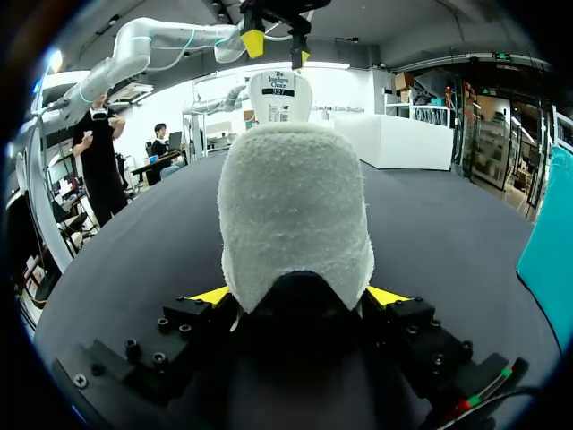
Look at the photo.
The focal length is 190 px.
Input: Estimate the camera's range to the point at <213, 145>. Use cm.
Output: 383.4
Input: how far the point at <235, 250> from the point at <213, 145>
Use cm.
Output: 461.2
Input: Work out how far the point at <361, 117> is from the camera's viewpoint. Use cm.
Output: 46.3
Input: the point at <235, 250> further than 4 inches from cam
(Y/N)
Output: N
